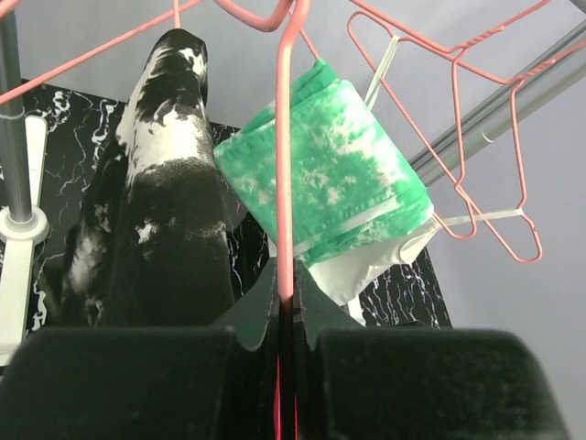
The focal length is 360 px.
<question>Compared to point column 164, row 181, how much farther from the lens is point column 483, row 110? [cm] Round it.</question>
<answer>64</answer>
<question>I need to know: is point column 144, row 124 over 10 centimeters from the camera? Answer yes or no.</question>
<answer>Yes</answer>
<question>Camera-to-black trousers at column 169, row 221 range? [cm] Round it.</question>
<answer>18</answer>
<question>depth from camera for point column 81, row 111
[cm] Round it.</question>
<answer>63</answer>
